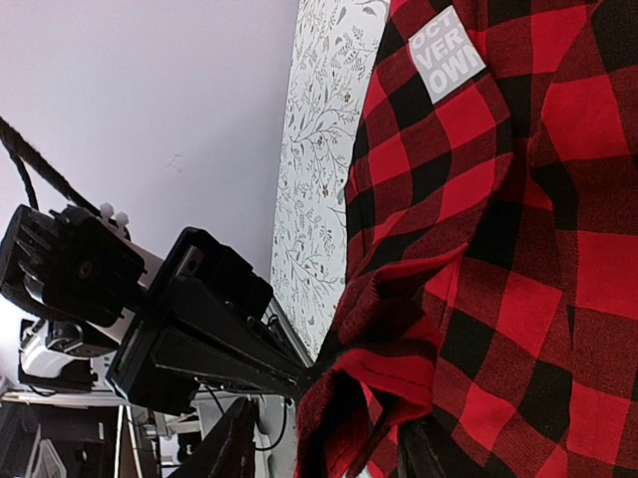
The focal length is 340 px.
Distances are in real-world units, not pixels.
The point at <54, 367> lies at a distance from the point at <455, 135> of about 50.1 centimetres.
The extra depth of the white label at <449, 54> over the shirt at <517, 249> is 2.9 centimetres.
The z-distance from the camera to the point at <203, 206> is 66.7 centimetres.
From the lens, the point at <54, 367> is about 31.7 centimetres away.
